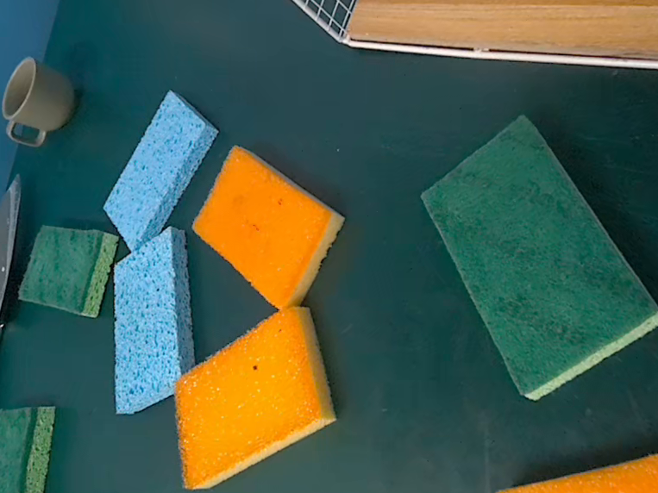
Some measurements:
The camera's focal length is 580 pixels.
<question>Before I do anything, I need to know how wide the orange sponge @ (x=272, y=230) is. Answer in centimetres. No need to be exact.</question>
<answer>It measures about 7 cm.</answer>
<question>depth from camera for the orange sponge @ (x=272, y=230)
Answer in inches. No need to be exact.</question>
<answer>Its depth is about 16 in.</answer>
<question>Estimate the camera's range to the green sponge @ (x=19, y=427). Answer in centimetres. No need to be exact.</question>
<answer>Estimated at 52 cm.</answer>
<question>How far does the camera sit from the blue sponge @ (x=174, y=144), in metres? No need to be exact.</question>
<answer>It's 0.50 m away.</answer>
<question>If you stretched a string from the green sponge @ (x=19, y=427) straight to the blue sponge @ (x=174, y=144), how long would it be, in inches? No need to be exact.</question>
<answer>Around 11 in.</answer>
